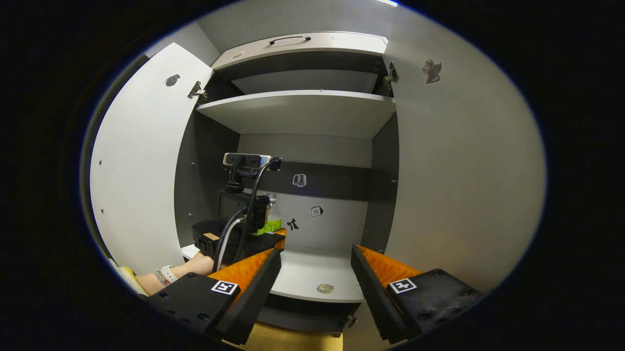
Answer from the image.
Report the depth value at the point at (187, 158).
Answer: Approx. 30.6 cm.
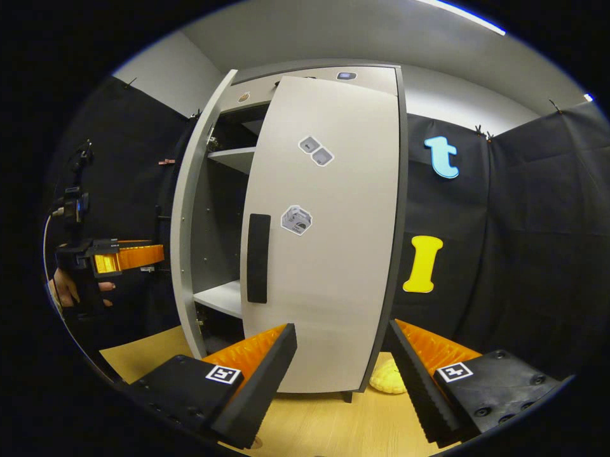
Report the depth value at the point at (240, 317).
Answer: Approx. 43.9 cm.
